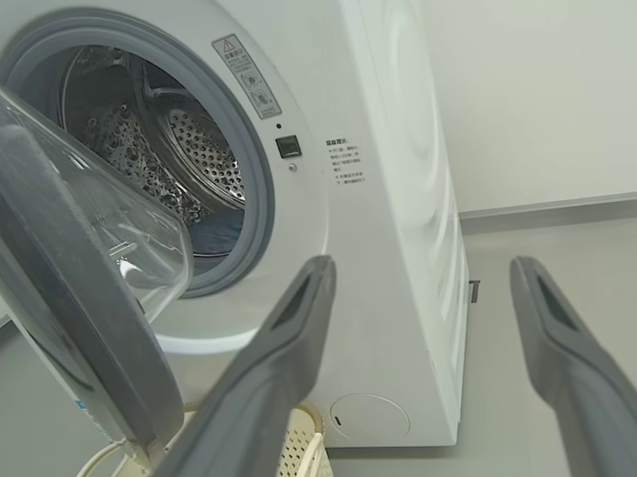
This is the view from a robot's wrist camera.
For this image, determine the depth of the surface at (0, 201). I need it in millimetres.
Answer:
232 millimetres
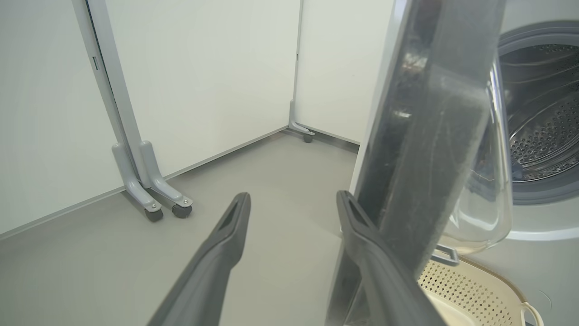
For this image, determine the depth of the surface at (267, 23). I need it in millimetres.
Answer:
868 millimetres
